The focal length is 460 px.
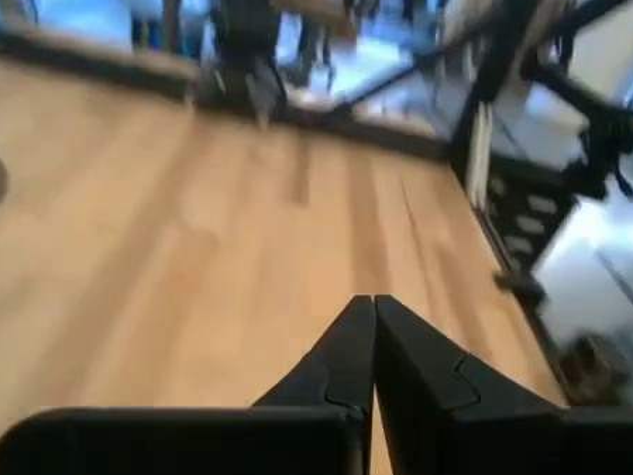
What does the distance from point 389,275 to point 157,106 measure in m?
0.437

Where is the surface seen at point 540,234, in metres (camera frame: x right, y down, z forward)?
(0.409, -0.005, 0.811)

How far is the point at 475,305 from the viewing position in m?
0.465

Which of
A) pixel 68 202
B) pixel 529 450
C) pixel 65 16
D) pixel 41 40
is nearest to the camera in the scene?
pixel 529 450

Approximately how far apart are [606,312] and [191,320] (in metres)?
2.414

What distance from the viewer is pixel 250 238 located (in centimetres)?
47.2

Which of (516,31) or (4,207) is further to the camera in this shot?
(516,31)

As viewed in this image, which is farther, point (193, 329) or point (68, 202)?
point (68, 202)

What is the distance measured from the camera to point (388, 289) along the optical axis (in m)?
0.456

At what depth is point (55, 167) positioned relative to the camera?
1.627ft

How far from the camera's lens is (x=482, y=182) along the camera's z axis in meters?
0.671

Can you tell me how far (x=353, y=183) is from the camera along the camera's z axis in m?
0.622

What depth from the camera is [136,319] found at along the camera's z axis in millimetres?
358

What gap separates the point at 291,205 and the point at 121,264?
206 mm

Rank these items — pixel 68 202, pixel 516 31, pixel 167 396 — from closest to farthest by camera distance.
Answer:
pixel 167 396 → pixel 68 202 → pixel 516 31

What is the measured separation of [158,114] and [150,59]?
0.198 meters

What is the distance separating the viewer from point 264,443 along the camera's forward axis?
3.5 centimetres

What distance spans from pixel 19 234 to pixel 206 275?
0.162 metres

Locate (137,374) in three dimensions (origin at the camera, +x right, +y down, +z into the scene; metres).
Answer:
(-0.123, 0.094, 0.320)

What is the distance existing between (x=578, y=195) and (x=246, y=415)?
88.1 centimetres

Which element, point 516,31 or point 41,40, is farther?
point 41,40

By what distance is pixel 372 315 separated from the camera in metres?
0.092

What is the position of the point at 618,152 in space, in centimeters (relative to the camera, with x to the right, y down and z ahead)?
(50.4, -14.1, 73.3)
